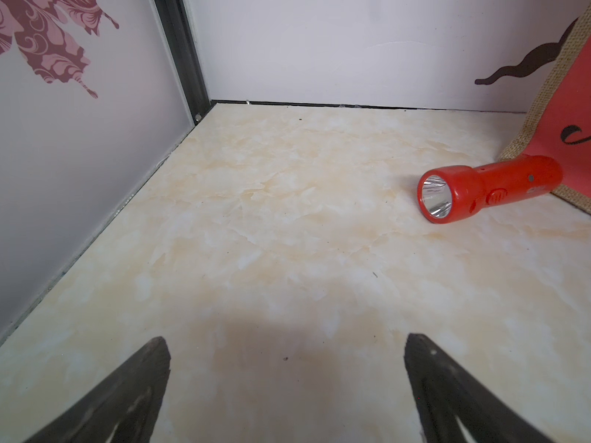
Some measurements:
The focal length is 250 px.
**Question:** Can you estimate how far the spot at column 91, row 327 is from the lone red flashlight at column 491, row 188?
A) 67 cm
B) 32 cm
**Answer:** B

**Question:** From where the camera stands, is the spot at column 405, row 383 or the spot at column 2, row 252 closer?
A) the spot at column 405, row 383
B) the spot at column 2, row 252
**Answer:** A

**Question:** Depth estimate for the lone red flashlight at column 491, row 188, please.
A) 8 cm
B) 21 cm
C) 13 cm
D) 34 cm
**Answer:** B

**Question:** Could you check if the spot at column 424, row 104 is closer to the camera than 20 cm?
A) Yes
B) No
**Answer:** B

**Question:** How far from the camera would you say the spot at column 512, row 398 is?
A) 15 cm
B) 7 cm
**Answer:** A

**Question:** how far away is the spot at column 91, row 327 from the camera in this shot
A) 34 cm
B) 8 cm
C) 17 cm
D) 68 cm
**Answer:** C

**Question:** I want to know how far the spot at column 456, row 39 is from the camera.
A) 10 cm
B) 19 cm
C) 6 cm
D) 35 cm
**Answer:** D

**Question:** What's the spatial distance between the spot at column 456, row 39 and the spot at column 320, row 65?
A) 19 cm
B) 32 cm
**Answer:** A

